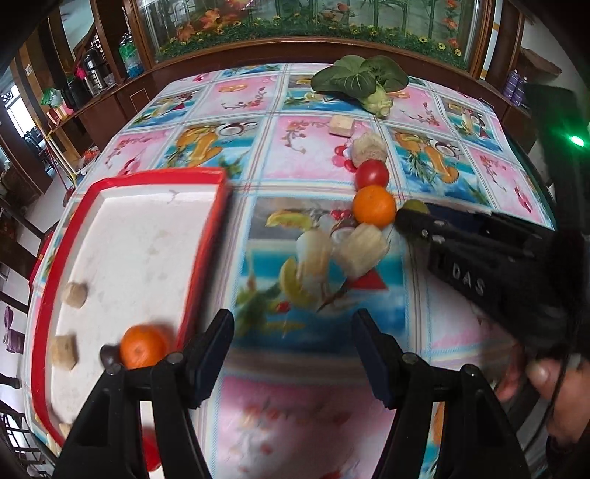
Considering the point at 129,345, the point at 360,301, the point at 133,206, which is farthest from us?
the point at 133,206

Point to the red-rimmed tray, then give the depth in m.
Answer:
(207, 236), 0.142 m

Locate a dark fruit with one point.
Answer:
(108, 355)

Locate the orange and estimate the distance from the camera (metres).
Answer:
(373, 205), 0.150 metres

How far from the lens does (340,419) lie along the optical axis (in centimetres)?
11.3

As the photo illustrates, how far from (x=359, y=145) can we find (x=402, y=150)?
79mm

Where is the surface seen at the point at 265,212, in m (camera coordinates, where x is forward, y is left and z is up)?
(0.185, 0.022, 0.034)

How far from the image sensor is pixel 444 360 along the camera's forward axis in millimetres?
123

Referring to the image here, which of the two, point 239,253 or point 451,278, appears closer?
point 451,278

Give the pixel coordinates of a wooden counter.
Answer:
[111, 107]

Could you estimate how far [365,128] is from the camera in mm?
241

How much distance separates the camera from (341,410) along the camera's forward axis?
0.379ft

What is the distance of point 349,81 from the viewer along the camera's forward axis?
9.34 inches

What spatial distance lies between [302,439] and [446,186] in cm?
26.4

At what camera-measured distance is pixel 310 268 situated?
16.1 cm

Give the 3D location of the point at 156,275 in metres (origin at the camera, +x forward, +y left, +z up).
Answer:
(0.160, 0.110, -0.017)

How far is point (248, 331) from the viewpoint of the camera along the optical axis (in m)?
0.143

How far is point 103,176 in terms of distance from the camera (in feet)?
0.755

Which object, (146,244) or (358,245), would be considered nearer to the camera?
(358,245)

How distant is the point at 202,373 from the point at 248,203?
0.152 meters

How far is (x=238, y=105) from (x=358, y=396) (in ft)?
1.244
